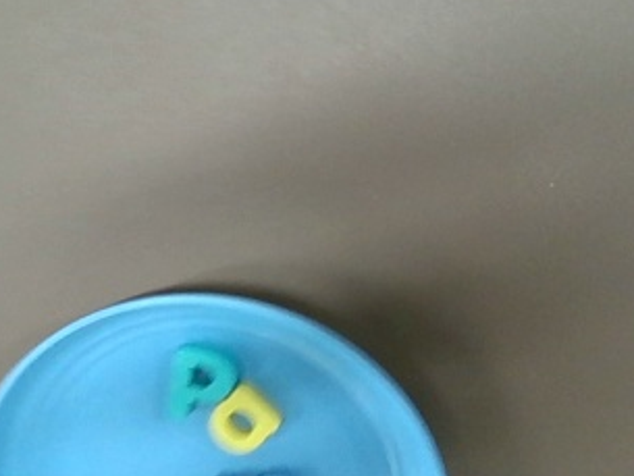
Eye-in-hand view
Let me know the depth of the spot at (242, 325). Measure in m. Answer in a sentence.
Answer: The z-distance from the camera to the spot at (242, 325) is 0.312m.
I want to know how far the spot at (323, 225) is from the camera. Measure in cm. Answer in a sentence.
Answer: The estimated depth of the spot at (323, 225) from the camera is 31.6cm.
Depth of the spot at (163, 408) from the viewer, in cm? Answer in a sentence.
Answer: The distance between the lens and the spot at (163, 408) is 32.8cm.
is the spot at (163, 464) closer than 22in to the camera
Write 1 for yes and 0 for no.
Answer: 1
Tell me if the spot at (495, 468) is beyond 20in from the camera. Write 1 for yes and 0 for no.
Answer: 0
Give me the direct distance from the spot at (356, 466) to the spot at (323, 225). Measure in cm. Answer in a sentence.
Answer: A string stretched from the spot at (356, 466) to the spot at (323, 225) would measure 10.0cm.
